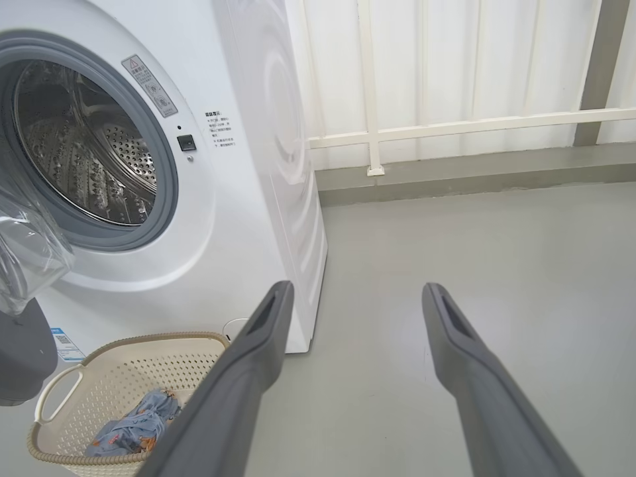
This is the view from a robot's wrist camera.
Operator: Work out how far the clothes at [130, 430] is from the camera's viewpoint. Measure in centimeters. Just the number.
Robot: 51.2
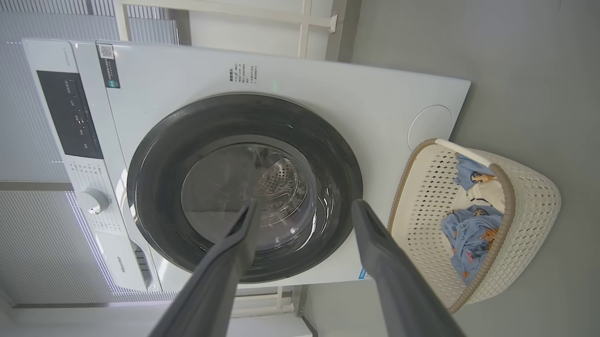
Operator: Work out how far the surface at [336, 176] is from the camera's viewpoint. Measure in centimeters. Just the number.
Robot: 46.2
